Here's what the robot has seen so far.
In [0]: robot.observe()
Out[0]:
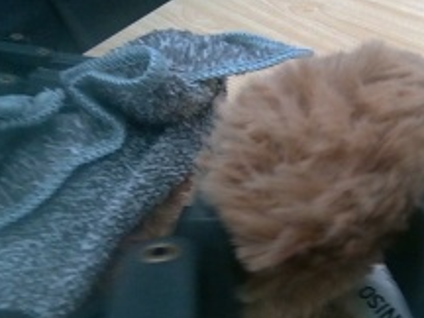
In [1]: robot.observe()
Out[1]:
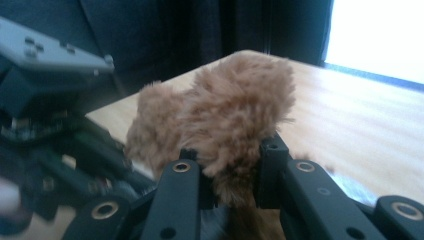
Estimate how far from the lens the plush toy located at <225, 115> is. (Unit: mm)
85
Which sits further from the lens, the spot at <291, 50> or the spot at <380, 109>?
spot at <291, 50>
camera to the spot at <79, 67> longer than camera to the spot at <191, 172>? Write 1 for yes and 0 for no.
1
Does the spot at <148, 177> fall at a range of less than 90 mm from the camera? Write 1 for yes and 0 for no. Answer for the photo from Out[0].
0
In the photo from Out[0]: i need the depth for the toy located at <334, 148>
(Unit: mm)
82
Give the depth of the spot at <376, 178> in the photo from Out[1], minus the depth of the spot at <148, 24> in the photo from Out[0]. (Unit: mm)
-237
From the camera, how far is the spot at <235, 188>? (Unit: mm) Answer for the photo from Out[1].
83
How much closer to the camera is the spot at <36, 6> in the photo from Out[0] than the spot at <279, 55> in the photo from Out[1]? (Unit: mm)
504
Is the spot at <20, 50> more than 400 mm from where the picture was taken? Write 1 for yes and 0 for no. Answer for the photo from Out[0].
0
